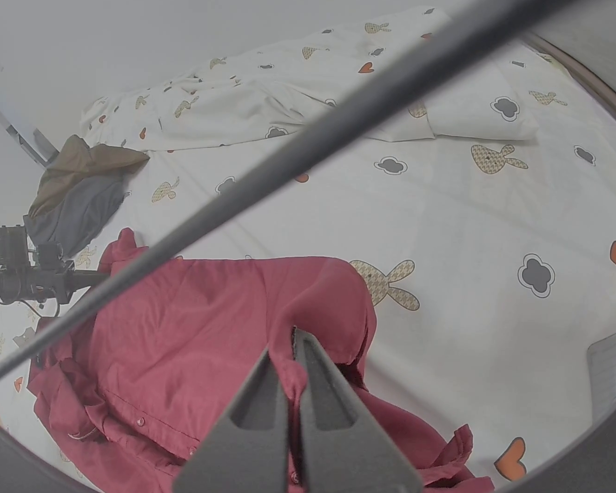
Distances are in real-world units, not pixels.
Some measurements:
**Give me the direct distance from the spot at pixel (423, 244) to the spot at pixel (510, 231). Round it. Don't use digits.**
Eleven centimetres

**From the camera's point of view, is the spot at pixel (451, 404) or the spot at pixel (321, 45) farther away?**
The spot at pixel (321, 45)

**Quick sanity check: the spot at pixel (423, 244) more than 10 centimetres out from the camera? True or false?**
True

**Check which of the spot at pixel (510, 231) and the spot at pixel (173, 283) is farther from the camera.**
The spot at pixel (173, 283)

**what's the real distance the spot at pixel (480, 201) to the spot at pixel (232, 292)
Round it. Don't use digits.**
Thirty-two centimetres

